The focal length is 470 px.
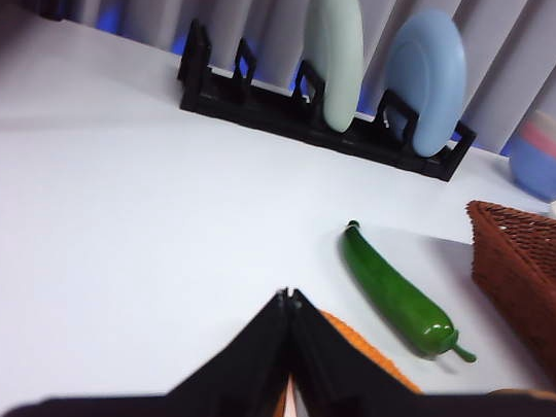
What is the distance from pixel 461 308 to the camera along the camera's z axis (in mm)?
403

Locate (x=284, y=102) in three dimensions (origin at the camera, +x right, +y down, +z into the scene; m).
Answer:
(0.009, -0.148, 0.650)

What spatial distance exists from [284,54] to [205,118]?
11.24 inches

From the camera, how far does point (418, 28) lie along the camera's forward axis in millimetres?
611

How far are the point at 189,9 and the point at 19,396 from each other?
2.084 feet

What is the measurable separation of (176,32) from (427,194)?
44.6 centimetres

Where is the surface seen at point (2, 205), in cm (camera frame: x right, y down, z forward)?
(-17.6, -0.2, 30.5)

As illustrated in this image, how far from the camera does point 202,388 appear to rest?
7.9 cm

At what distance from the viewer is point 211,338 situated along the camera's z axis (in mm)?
275

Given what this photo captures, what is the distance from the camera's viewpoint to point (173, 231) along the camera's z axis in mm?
347

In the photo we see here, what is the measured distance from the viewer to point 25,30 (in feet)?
1.868

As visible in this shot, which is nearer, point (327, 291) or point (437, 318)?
point (437, 318)

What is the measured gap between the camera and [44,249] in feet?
0.937

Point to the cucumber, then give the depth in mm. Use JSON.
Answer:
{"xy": [396, 292], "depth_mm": 342}

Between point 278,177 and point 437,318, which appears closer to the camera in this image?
point 437,318

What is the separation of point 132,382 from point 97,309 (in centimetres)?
5.0

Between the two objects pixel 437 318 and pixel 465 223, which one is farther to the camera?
pixel 465 223

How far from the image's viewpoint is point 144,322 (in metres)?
0.267
